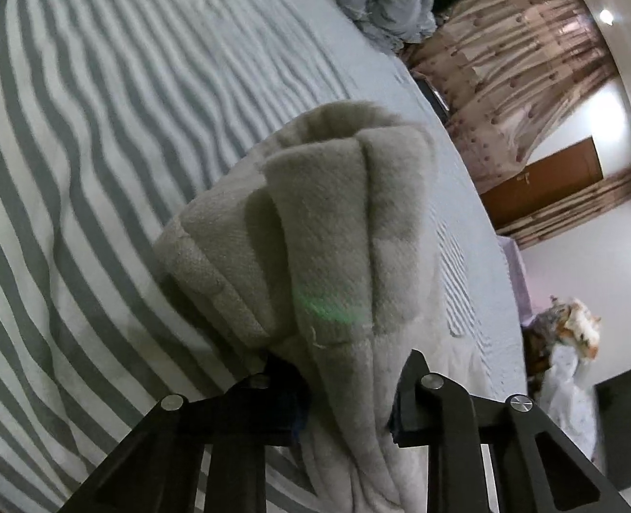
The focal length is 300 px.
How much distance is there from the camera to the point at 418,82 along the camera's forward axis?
2.55 metres

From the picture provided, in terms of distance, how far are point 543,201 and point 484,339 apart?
3553 mm

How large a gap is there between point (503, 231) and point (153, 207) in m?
3.86

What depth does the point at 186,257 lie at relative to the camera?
82 millimetres

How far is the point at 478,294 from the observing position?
529 millimetres

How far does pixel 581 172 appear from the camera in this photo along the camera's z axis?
241.6 centimetres

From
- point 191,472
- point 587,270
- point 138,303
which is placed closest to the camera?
point 191,472

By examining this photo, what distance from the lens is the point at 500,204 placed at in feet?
10.20

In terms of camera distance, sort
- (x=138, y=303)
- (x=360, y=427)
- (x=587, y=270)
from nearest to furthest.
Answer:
(x=360, y=427) < (x=138, y=303) < (x=587, y=270)

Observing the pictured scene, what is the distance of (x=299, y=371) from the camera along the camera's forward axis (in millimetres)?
85

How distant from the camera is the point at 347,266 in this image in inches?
2.67

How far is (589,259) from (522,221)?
1008 millimetres

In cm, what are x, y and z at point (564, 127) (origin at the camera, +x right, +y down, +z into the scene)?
(282.0, -147.1, 226.3)

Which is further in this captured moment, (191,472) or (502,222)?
(502,222)

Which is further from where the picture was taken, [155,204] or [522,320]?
[522,320]

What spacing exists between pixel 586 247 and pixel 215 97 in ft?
12.51

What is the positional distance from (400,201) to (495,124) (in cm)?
345.6

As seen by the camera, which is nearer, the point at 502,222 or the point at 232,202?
the point at 232,202

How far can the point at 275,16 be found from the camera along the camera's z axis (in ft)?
0.86

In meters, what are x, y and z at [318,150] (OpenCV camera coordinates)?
(0.000, -0.024, 0.064)

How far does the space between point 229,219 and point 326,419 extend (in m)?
0.07

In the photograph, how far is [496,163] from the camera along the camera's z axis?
2.81 metres

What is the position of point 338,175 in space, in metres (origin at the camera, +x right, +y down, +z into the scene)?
(0.005, -0.018, 0.063)
